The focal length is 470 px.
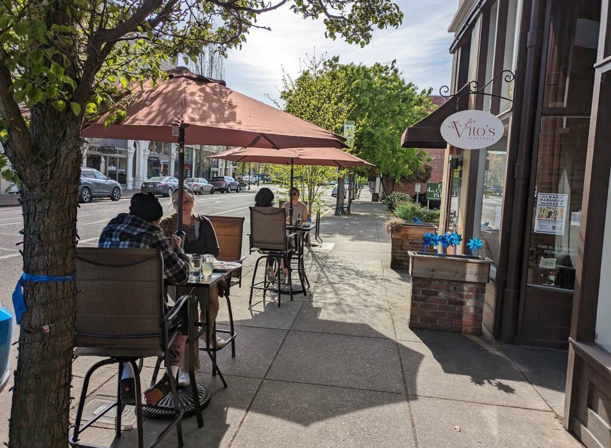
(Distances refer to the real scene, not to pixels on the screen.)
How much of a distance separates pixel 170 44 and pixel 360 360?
10.4ft

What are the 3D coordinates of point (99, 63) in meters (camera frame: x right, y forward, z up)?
(-0.91, 2.07, 0.71)

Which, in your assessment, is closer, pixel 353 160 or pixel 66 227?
pixel 66 227

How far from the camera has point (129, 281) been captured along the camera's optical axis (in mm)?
2758

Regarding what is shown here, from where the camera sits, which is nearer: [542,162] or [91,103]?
[91,103]

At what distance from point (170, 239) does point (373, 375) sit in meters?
2.12

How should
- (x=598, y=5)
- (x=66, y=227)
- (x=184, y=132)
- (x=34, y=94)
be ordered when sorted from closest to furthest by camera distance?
(x=34, y=94)
(x=66, y=227)
(x=184, y=132)
(x=598, y=5)

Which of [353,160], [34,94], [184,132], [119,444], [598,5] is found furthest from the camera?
[353,160]

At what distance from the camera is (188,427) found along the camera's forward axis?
10.6 ft

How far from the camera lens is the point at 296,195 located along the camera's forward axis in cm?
913

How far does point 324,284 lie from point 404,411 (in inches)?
169

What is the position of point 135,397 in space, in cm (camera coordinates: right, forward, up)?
(-100, 275, -102)

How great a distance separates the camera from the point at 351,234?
50.4 feet

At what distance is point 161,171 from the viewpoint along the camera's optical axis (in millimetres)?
46062

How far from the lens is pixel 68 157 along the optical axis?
203cm

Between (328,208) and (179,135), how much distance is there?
24415 mm

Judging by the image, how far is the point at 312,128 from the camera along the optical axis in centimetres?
466

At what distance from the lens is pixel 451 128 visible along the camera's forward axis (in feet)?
18.2

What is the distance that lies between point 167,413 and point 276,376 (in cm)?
101

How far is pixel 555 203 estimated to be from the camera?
5.17m

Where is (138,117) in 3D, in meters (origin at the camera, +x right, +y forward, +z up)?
(-1.23, 3.45, 0.79)

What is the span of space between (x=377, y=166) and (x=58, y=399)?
70.1 feet

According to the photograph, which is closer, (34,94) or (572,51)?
(34,94)
